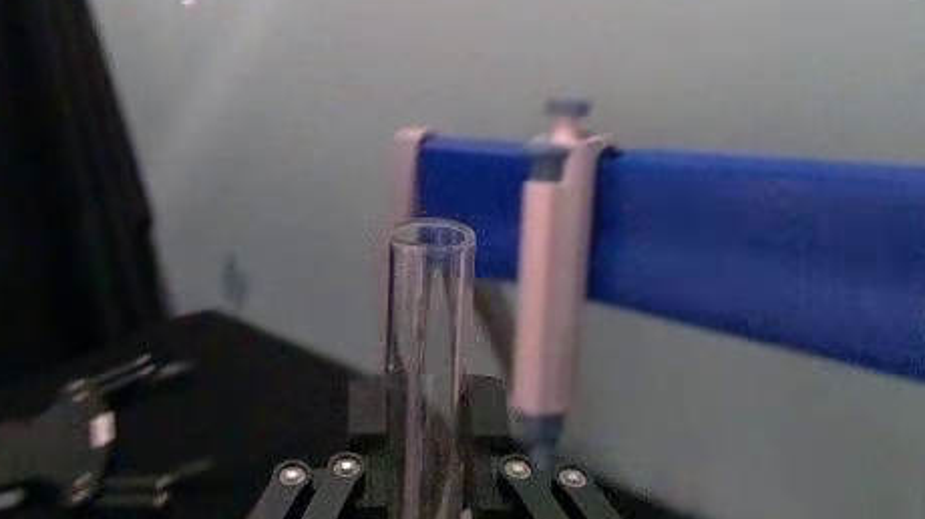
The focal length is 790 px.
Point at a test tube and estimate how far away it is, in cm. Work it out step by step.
Location: (423, 515)
Edges: (386, 388), (462, 391)
Size in pixels = sqrt((462 - 386)**2 + (391 - 388)**2) = 76 px
Actual size ~ 1.4 cm
Distance from the camera = focal length * actual size / size in pixels = 790 * 1.4 / 76 = 14.6 cm
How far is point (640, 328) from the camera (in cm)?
49.3
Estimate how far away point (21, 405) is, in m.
0.78
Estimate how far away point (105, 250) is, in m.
1.04
